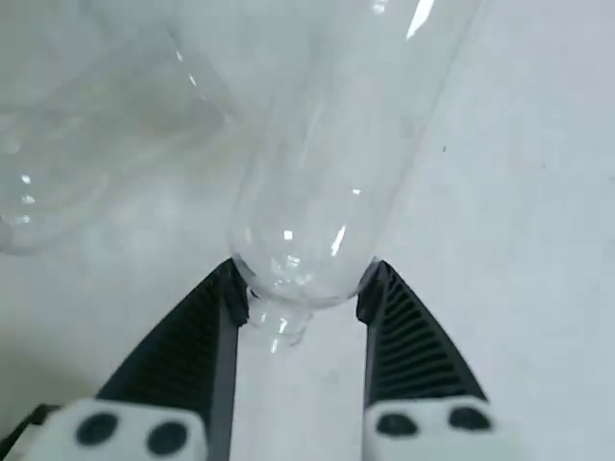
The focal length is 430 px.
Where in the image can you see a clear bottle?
(327, 172)

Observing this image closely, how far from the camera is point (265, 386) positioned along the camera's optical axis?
20.6 centimetres

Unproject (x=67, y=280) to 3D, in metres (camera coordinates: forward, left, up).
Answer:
(0.181, 0.103, -0.021)

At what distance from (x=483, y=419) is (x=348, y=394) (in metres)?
0.143

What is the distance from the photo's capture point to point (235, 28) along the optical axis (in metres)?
0.152

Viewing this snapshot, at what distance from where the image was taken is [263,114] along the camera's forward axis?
0.161 m

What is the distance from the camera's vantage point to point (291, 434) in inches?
8.61

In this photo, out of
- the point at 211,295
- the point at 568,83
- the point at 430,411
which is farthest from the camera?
the point at 568,83

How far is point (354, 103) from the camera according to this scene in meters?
0.156

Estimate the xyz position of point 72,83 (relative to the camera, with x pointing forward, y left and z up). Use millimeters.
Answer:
(154, 86, 52)

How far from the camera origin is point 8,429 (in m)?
0.208

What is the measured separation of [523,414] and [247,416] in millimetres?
138

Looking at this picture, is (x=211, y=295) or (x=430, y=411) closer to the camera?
(x=430, y=411)

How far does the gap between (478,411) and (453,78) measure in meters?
0.124

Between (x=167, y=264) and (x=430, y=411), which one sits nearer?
(x=430, y=411)

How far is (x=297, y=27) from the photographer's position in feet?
0.501

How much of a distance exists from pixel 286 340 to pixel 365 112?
106 mm

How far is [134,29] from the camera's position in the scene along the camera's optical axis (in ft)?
0.491
